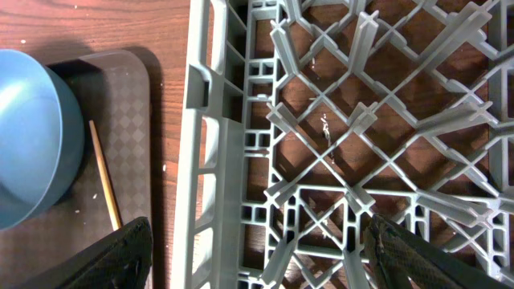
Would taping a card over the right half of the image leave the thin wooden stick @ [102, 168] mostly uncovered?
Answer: Yes
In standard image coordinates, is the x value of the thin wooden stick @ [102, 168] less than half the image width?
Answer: Yes
